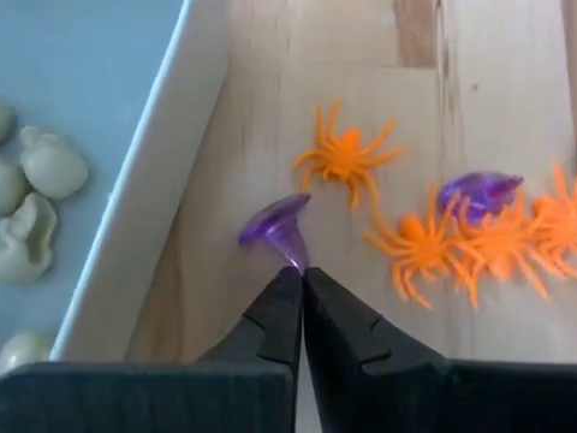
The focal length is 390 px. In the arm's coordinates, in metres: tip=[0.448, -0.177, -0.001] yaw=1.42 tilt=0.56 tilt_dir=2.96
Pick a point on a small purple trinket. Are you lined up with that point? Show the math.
Small purple trinket: at (278, 225)
Spot straight below the gripper: (302, 288)
Offset right in the picture ≈ -0.007 m
Offset up in the picture ≈ 0.018 m
Picture right, in the arm's axes = (cos(yaw), sin(yaw)) = (cos(1.42), sin(1.42)) = (0.150, 0.989)
Picture up, in the arm's axes = (-sin(yaw), cos(yaw)) = (-0.989, 0.150)
Move = offset right × picture right + offset up × picture up = -0.007 × (0.150, 0.989) + 0.018 × (-0.989, 0.150) = (-0.019, -0.004) m
New position = tip + move = (0.448, -0.177) + (-0.019, -0.004) = (0.429, -0.181) m
Length of the move = √((-0.019)² + (-0.004)²) = 0.019 m
Lined up (within 0.02 m)? 0.019 < 0.02, so yes
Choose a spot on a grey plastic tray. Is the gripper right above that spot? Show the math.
Grey plastic tray: at (140, 205)
Spot straight below the gripper: (302, 288)
Offset right in the picture ≈ -0.034 m
Offset up in the picture ≈ 0.014 m
Picture right, in the arm's axes = (cos(yaw), sin(yaw)) = (cos(1.42), sin(1.42)) = (0.150, 0.989)
Picture up, in the arm's axes = (-sin(yaw), cos(yaw)) = (-0.989, 0.150)
Move = offset right × picture right + offset up × picture up = -0.034 × (0.150, 0.989) + 0.014 × (-0.989, 0.150) = (-0.019, -0.032) m
New position = tip + move = (0.448, -0.177) + (-0.019, -0.032) = (0.429, -0.209) m
Length of the move = √((-0.019)² + (-0.032)²) = 0.037 m
Lined up (within 0.02 m)? 0.037 ≥ 0.02, so no
